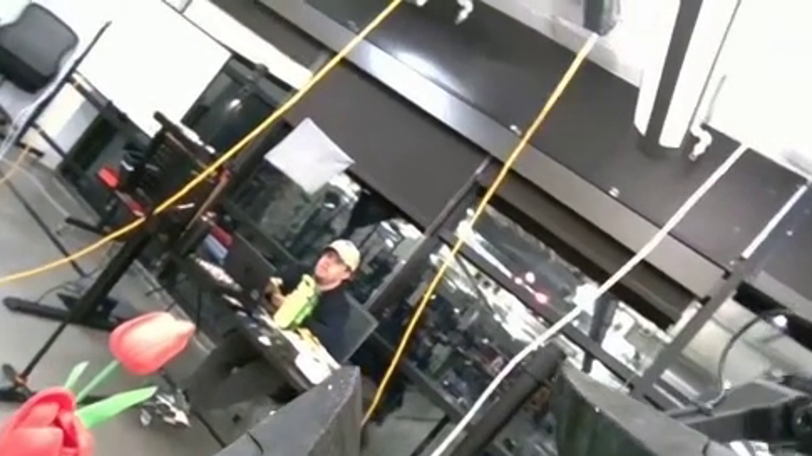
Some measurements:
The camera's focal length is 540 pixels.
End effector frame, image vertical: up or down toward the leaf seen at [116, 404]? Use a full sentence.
In the camera picture, the vertical way to aim at the leaf seen at [116, 404] is down.
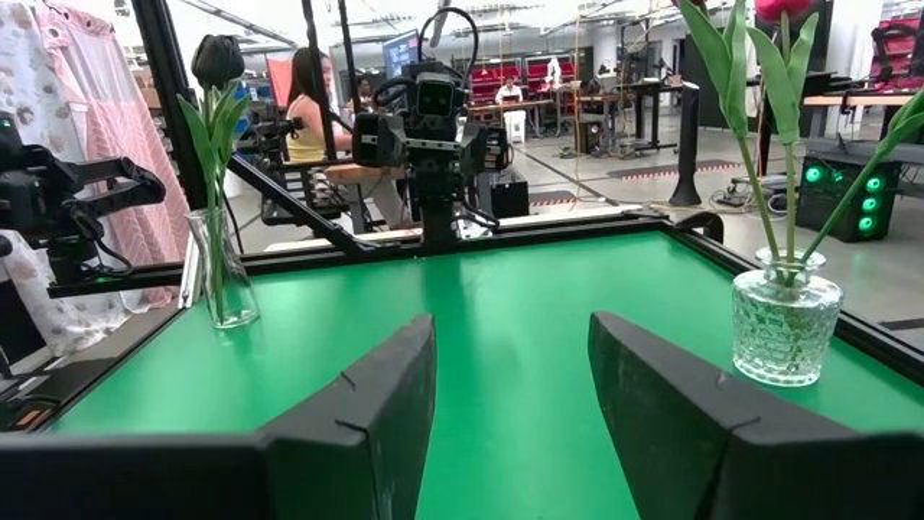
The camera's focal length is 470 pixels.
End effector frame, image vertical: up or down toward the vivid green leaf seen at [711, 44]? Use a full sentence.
In the camera picture, the vertical way to aim at the vivid green leaf seen at [711, 44] is up.
